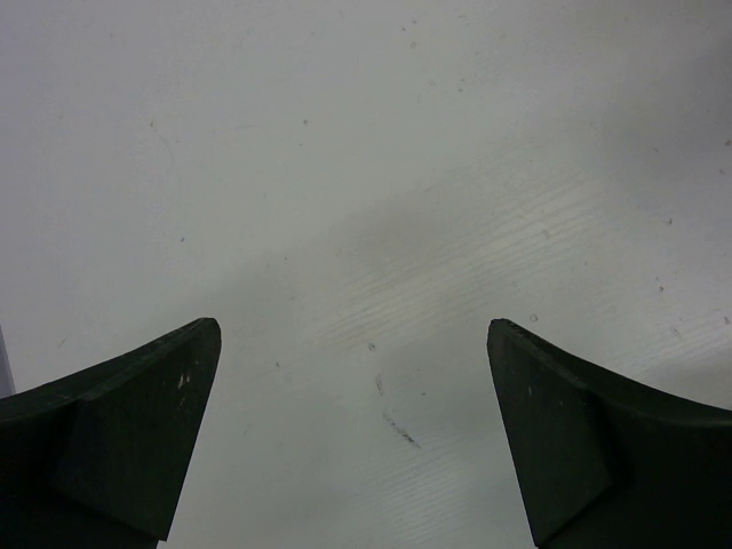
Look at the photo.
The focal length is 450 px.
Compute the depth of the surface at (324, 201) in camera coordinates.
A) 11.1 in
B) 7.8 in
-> A) 11.1 in
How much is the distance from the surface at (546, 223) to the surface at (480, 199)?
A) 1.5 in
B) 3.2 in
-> A) 1.5 in
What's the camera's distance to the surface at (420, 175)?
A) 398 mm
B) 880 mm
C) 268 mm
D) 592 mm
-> C) 268 mm
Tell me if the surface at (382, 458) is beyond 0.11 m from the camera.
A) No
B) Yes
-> B) Yes
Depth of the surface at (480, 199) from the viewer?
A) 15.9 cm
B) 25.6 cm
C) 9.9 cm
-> B) 25.6 cm
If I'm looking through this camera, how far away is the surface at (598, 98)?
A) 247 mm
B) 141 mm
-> A) 247 mm
